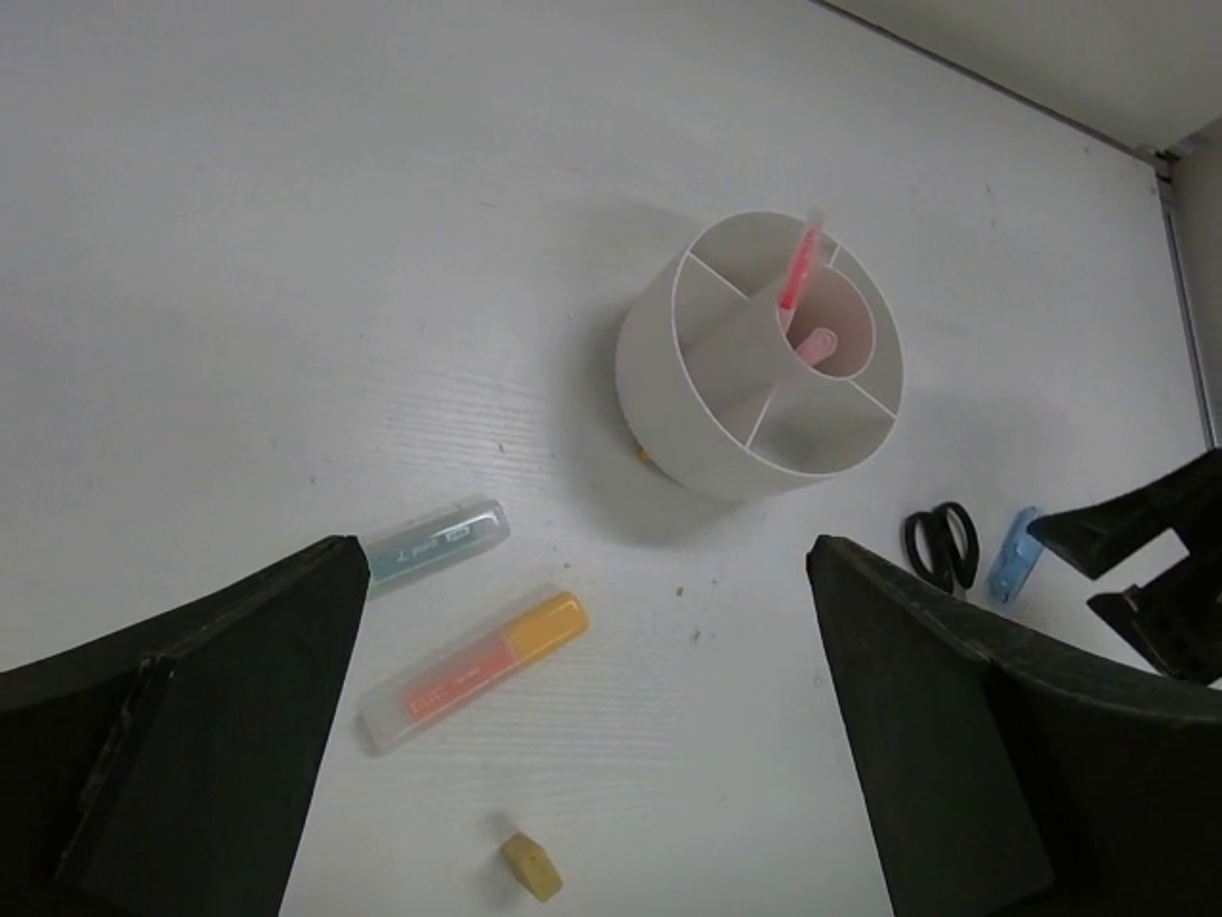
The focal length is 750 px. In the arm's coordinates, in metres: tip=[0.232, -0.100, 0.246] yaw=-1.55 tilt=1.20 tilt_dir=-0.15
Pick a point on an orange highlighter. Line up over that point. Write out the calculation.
Orange highlighter: at (405, 705)
Spot straight below the gripper: (406, 628)
Offset right in the picture ≈ 0.000 m
Offset up in the picture ≈ -0.037 m
Picture right, in the arm's axes = (cos(yaw), sin(yaw)) = (cos(-1.55), sin(-1.55)) = (0.021, -1.000)
Picture up, in the arm's axes = (-sin(yaw), cos(yaw)) = (1.000, 0.021)
Move = offset right · picture right + offset up · picture up = 0.000 · (0.021, -1.000) + (-0.037) · (1.000, 0.021) = (-0.037, -0.001) m
Target = tip + move = (0.232, -0.100) + (-0.037, -0.001) = (0.195, -0.101) m
Distance to move = √((-0.037)² + (-0.001)²) = 0.037 m
Lined up before the move (within 0.02 m)? 0.037 ≥ 0.02, so no
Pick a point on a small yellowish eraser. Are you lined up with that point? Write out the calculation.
Small yellowish eraser: at (527, 860)
Spot straight below the gripper: (406, 628)
Offset right in the picture ≈ 0.057 m
Offset up in the picture ≈ -0.105 m
Picture right, in the arm's axes = (cos(yaw), sin(yaw)) = (cos(-1.55), sin(-1.55)) = (0.021, -1.000)
Picture up, in the arm's axes = (-sin(yaw), cos(yaw)) = (1.000, 0.021)
Move = offset right · picture right + offset up · picture up = 0.057 · (0.021, -1.000) + (-0.105) · (1.000, 0.021) = (-0.104, -0.059) m
Target = tip + move = (0.232, -0.100) + (-0.104, -0.059) = (0.128, -0.159) m
Distance to move = √((-0.104)² + (-0.059)²) = 0.120 m
Lined up (within 0.02 m)? 0.120 ≥ 0.02, so no
